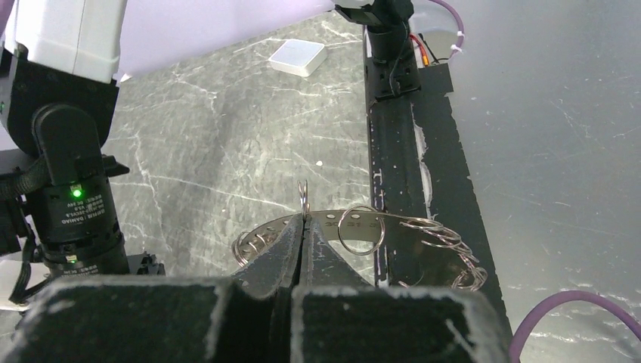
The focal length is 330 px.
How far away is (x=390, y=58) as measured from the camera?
51.7cm

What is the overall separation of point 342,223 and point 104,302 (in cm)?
12.9

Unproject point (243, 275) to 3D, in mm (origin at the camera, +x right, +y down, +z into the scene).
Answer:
(-19, 23, 81)

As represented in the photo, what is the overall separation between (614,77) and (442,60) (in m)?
0.210

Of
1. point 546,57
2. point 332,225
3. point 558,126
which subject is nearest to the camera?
point 332,225

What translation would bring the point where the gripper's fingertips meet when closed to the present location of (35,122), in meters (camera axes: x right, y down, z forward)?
(-0.183, -0.058, 0.065)

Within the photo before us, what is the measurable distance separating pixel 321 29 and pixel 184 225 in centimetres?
48.0

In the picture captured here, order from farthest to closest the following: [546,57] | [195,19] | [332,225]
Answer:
1. [195,19]
2. [546,57]
3. [332,225]

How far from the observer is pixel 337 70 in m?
0.586

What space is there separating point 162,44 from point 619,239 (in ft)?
3.267

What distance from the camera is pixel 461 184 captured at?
1.238 ft

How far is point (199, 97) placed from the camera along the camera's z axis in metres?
0.703

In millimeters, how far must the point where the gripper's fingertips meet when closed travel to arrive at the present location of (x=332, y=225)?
14

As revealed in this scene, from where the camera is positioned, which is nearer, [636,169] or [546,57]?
[636,169]

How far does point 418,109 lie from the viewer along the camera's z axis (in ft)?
1.520

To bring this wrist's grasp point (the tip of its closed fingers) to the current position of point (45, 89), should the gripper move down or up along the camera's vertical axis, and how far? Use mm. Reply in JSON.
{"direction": "up", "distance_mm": 81}

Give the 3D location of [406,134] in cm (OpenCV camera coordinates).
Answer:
(11.9, -6.8, 44.9)

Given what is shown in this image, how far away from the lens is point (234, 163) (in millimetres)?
543

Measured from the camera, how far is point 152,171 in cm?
61.2

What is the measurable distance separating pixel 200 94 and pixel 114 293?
745 mm

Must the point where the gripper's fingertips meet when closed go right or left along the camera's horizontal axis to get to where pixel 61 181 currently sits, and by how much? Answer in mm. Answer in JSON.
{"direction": "left", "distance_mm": 176}

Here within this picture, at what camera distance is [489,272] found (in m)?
0.317

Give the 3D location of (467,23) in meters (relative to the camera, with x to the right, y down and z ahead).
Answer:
(0.242, -0.262, 0.530)

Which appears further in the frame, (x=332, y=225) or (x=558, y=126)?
(x=558, y=126)

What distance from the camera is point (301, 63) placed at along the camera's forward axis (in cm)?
60.2

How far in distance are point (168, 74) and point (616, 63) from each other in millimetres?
865

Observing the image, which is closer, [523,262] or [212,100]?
[523,262]
